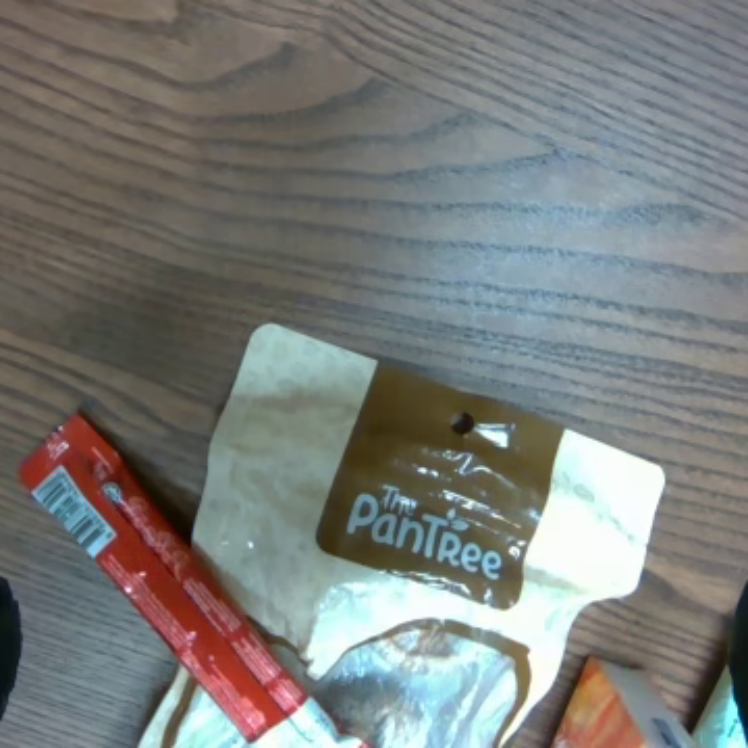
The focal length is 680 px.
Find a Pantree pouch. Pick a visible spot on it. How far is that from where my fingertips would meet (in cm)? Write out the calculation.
Where the fingertips would meet: pixel (357, 615), depth ≈ 9.5 cm
Pantree pouch: pixel (418, 522), depth ≈ 22.0 cm
Ahead = object depth − fingertip depth = 22.0 − 9.5 = 12.5 cm
Right of the fingertips ≈ 1.9 cm
Down from the fingertips ≈ 1.4 cm
Total distance = √(ahead² + right² + down²) = √(12.5² + 1.9² + 1.4²) = 12.7 cm
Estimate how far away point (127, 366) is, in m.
0.233
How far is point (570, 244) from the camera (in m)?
0.229
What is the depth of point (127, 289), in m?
0.229
